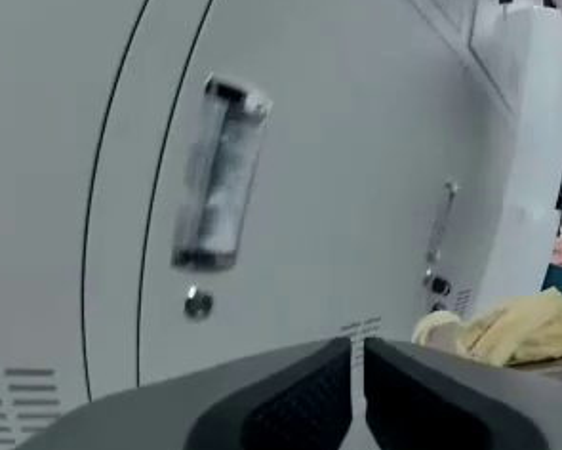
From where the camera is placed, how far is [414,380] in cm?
7.2

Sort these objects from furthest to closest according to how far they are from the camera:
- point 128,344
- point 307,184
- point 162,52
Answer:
point 307,184 → point 128,344 → point 162,52

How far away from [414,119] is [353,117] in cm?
8.8

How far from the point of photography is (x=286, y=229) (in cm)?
21.0

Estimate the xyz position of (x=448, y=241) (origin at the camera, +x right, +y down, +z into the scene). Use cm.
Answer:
(23.4, 2.7, 36.0)

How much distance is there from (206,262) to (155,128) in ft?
0.276

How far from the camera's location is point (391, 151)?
0.809ft

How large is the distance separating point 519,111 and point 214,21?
60.7 centimetres

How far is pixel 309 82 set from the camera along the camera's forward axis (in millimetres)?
185

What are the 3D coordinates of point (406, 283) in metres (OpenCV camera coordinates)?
(0.149, 0.073, 0.322)

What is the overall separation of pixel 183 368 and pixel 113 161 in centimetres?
14.2

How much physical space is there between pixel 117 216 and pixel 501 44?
0.559m

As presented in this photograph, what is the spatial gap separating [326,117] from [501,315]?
0.205 m

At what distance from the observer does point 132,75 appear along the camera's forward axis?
134 mm

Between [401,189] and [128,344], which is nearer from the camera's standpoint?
[128,344]

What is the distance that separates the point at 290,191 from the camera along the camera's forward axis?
0.664 feet

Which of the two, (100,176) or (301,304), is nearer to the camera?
(100,176)

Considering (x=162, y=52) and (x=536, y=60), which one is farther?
(x=536, y=60)

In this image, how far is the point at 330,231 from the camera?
233 millimetres

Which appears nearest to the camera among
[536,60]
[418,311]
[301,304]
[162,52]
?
[162,52]

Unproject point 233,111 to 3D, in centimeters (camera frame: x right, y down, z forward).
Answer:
(-3.0, -6.6, 16.6)

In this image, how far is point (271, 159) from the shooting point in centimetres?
18.8

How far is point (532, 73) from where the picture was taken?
1.372 ft
